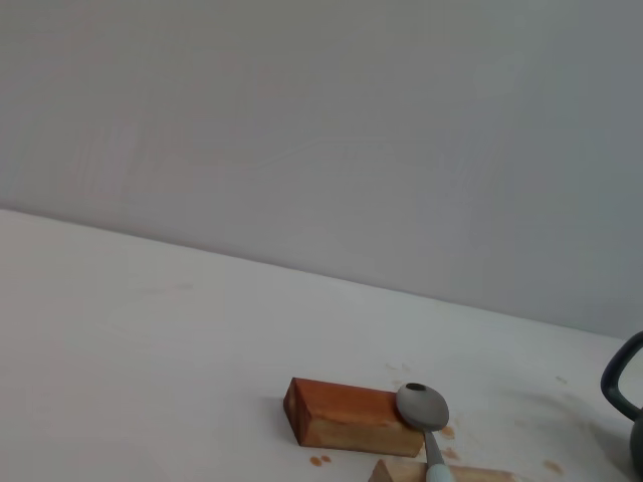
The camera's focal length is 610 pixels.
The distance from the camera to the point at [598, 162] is 0.53 m.
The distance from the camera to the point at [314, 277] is 0.48 m.
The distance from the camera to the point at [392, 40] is 0.43 m.
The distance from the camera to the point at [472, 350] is 0.45 m.
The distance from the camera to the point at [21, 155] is 0.38 m.
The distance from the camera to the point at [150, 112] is 0.40 m.
